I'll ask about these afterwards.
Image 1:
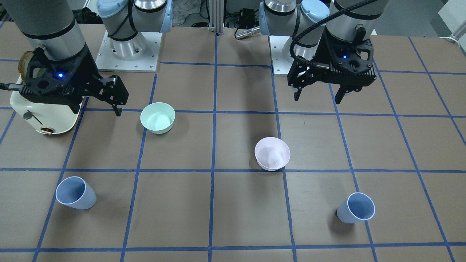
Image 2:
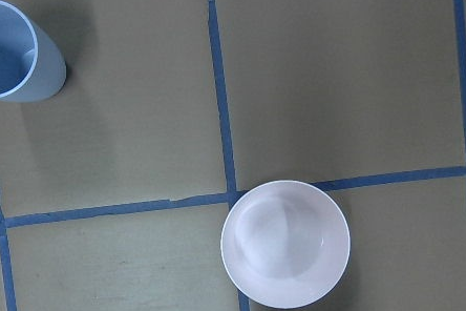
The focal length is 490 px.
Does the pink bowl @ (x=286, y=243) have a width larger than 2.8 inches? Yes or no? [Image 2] Yes
